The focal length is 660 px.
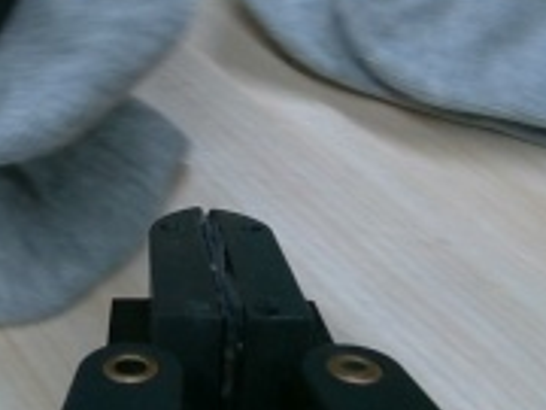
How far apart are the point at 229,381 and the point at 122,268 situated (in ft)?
0.238

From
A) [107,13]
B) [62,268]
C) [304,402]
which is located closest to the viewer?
[304,402]

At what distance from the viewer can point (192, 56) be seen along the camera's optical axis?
17.2 cm

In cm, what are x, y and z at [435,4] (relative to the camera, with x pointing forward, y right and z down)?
(16.5, 3.7, -4.7)

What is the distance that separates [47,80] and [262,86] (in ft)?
0.272

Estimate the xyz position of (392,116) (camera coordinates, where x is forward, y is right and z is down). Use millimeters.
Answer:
(167, 28, -21)

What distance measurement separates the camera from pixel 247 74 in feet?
0.560

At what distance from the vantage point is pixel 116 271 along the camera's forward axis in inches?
5.50

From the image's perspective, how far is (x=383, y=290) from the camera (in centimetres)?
14.4

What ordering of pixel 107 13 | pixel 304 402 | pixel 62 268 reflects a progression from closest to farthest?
pixel 304 402, pixel 107 13, pixel 62 268

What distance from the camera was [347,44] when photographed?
16.7cm

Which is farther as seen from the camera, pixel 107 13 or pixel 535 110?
pixel 535 110

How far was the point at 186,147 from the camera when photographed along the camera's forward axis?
157 mm

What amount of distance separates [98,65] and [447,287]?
0.087 meters

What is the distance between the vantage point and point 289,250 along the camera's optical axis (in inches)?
5.75

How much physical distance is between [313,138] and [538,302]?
0.059 m

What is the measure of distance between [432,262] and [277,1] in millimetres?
74

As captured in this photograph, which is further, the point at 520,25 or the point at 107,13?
the point at 520,25

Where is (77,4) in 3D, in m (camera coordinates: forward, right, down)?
(0.105, -0.032, -0.033)

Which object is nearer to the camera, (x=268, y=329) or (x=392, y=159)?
(x=268, y=329)

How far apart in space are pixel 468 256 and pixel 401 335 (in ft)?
0.079

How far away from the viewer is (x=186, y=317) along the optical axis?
0.070 meters

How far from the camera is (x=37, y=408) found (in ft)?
0.403
